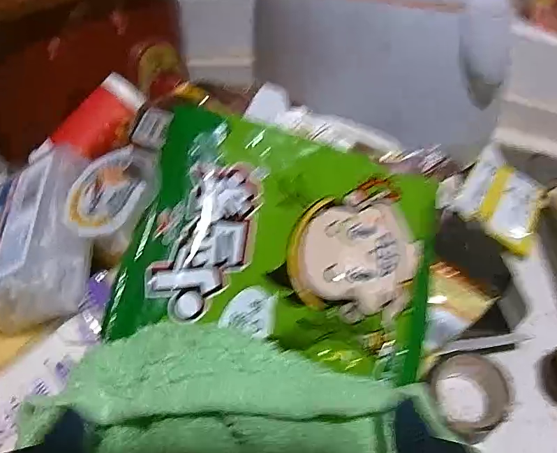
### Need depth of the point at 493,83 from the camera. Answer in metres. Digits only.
0.259

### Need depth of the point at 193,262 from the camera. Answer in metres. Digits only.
0.166

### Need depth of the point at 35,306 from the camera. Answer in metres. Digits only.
0.170

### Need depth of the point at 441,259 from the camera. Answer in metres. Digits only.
0.200

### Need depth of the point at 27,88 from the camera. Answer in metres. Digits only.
0.286

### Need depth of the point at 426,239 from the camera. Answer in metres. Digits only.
0.178

